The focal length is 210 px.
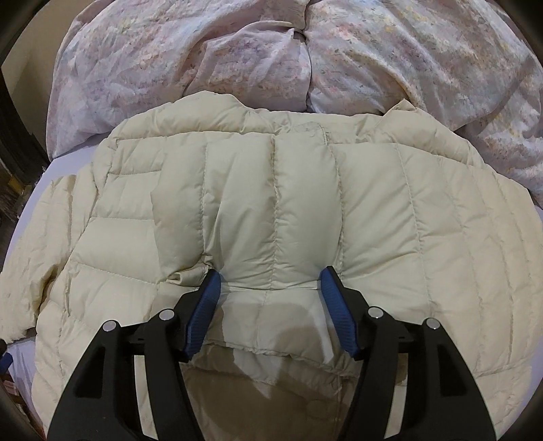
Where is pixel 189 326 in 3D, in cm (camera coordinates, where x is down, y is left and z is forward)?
(4.2, 3.2, 7.0)

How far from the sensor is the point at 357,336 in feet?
0.214

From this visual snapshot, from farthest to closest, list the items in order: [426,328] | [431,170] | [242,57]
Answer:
1. [242,57]
2. [431,170]
3. [426,328]

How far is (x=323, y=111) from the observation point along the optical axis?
0.203m

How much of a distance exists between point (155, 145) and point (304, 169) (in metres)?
0.135

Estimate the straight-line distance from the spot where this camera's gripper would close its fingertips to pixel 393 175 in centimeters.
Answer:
11.5

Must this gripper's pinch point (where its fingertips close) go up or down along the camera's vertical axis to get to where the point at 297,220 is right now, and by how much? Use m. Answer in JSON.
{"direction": "up", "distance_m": 0.036}

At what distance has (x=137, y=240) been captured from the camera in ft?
0.397

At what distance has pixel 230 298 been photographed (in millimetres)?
104

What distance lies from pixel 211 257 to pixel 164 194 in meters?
0.047

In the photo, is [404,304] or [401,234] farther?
[401,234]

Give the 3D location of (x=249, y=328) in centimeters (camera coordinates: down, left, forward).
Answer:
(5.4, 1.0, 9.3)

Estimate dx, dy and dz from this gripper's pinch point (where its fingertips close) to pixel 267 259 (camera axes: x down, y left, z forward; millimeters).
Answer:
(-16, 3, -19)

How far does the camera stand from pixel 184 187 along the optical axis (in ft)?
0.366

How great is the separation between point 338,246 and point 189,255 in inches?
3.32

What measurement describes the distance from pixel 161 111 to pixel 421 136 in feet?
0.849

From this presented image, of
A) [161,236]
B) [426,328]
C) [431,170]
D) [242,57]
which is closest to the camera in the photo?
[426,328]

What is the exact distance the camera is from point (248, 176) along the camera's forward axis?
11.5 centimetres

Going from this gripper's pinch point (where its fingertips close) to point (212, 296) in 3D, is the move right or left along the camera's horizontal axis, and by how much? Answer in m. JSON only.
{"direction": "left", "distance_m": 0.030}

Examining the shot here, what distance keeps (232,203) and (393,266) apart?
0.100 metres

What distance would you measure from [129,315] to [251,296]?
3.04 inches

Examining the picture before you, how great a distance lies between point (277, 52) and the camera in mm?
170

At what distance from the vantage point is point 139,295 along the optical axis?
0.334 feet

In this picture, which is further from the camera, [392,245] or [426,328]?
[392,245]

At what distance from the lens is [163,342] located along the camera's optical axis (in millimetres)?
58

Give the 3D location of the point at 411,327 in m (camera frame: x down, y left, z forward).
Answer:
(0.046, -0.060, 0.066)

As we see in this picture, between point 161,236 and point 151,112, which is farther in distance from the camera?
point 151,112
